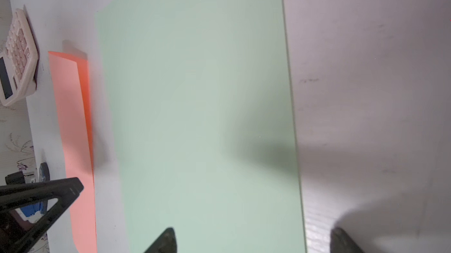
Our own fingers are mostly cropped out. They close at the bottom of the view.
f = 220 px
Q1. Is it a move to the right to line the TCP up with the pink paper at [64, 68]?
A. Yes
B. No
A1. B.

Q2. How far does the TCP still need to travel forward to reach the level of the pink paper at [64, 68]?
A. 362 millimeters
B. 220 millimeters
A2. B.

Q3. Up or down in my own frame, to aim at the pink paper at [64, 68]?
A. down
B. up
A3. B.

